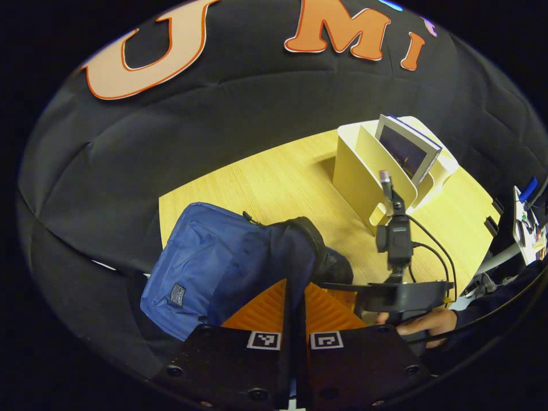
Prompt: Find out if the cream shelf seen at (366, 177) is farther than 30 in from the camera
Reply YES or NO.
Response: NO.

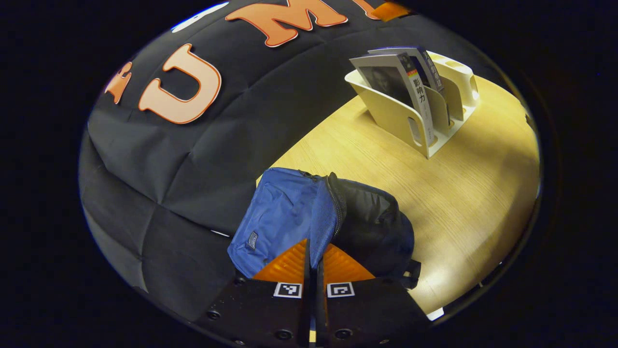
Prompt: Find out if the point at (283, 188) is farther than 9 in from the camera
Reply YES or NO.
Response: YES.

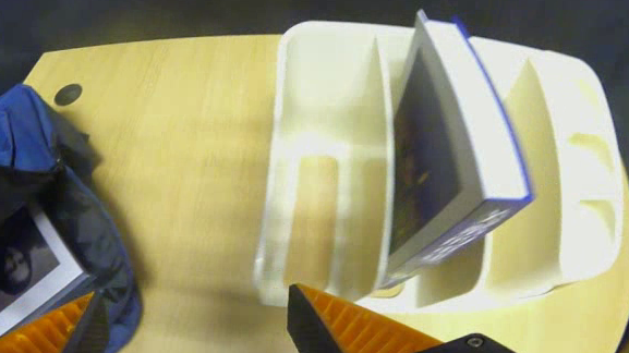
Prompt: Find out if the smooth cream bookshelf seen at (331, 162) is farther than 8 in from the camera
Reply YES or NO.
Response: YES.

